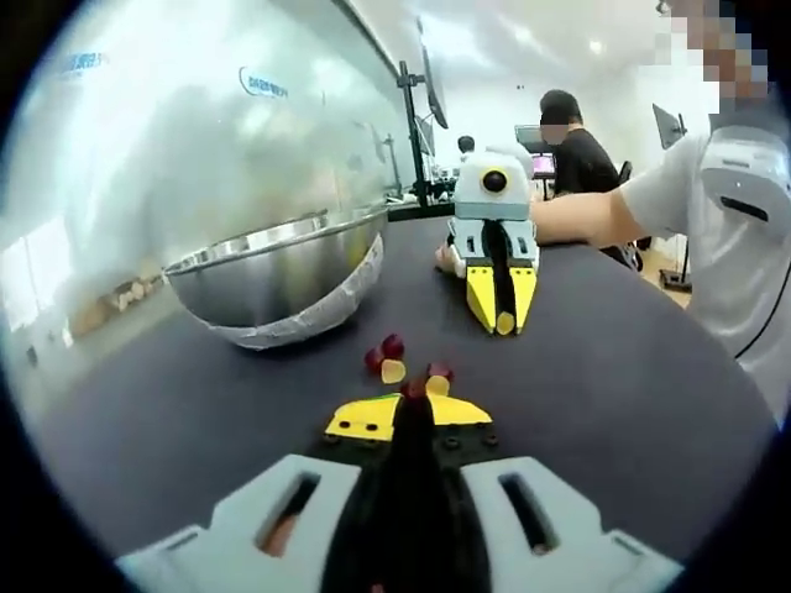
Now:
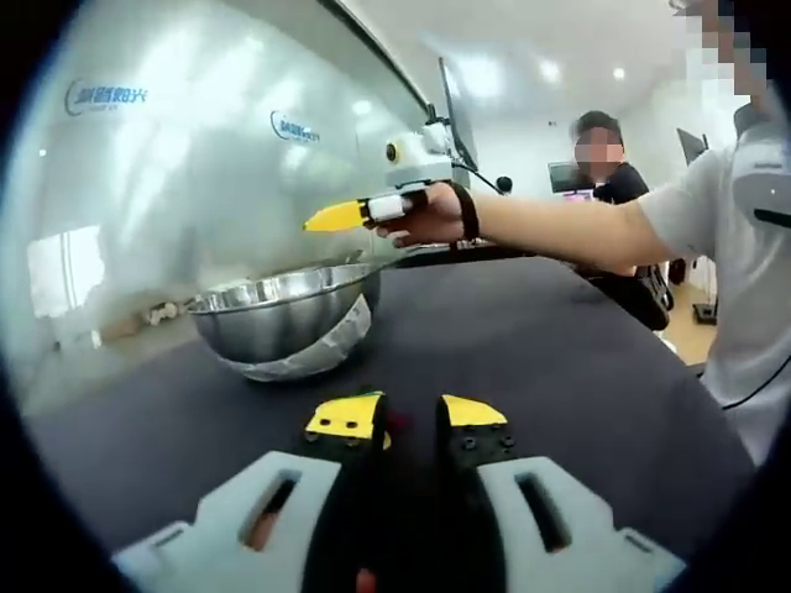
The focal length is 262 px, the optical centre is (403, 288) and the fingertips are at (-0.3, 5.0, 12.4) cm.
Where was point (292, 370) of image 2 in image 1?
[302, 328]
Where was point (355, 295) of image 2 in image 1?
[368, 235]
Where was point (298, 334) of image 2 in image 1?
[302, 284]
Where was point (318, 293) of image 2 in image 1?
[320, 235]
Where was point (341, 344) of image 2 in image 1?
[357, 292]
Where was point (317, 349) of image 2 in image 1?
[333, 299]
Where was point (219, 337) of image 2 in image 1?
[207, 299]
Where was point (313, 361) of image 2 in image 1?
[329, 314]
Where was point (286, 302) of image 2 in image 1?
[283, 246]
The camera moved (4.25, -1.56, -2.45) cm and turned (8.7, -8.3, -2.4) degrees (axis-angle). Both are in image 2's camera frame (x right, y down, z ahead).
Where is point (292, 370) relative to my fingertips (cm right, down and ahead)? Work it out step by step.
Same point in image 1: (302, 328)
Lens distortion: too large to triangulate
Estimated depth ≈ 18.1 cm
Right of the camera ≈ -8.5 cm
Down from the camera ≈ 6.3 cm
Offset = (right, down, depth) - fingertips = (-8.5, 6.3, 18.1) - (-0.3, 5.0, 12.4) = (-8.2, 1.3, 5.7) cm
Between the fingers? no
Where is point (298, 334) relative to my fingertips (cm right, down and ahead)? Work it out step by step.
Same point in image 1: (302, 284)
Lens distortion: too large to triangulate
Estimated depth ≈ 16.8 cm
Right of the camera ≈ -7.2 cm
Down from the camera ≈ 3.2 cm
Offset = (right, down, depth) - fingertips = (-7.2, 3.2, 16.8) - (-0.3, 5.0, 12.4) = (-6.9, -1.8, 4.4) cm
Between the fingers? no
